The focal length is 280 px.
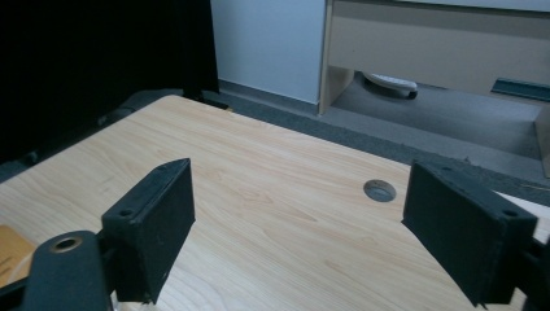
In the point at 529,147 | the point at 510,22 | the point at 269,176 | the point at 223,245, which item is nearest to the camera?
the point at 223,245

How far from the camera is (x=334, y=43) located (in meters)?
1.469

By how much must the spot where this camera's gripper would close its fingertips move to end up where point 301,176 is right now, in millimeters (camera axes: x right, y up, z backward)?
(37, -30, -357)

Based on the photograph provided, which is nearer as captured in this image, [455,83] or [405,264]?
[405,264]

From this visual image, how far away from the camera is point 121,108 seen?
178.1cm

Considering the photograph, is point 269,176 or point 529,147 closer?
point 269,176

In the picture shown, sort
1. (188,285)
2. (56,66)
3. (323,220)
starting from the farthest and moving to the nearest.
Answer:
(56,66), (323,220), (188,285)

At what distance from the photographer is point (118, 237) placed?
0.062 m

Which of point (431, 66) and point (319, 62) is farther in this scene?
point (319, 62)

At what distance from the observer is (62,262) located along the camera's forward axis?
0.178 ft

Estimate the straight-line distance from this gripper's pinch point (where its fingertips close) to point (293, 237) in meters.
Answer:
0.285

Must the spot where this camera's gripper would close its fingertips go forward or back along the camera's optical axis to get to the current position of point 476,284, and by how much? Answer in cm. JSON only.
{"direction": "back", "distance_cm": 4.4}

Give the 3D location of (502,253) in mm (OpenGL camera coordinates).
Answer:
(51, -22, -63)

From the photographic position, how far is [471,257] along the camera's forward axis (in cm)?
6.9

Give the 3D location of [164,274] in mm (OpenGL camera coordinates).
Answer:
(-29, -31, -73)

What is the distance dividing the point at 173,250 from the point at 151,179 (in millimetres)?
21

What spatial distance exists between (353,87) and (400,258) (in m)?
1.833

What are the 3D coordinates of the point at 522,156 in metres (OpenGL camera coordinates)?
(1.252, -0.005, -1.411)

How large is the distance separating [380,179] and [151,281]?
445 mm

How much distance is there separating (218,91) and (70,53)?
0.740 metres

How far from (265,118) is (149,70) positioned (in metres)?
0.747

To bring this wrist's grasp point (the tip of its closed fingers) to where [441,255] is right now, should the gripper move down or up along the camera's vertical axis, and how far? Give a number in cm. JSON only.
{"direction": "down", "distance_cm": 2.2}

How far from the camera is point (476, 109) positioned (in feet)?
5.782

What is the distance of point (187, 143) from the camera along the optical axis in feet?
1.803

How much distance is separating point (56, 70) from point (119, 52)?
31.6 cm

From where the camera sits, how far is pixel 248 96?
194.9cm

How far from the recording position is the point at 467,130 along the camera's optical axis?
159.4cm
